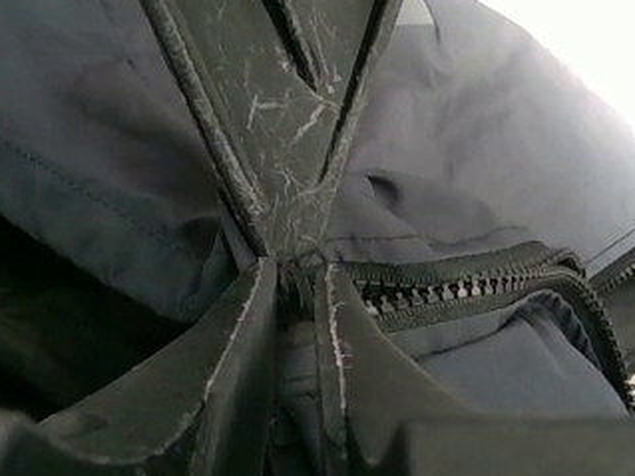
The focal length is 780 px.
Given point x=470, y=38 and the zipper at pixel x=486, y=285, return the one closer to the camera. the zipper at pixel x=486, y=285
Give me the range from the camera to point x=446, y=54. roughly 36.7 centimetres
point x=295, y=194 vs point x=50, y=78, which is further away point x=50, y=78
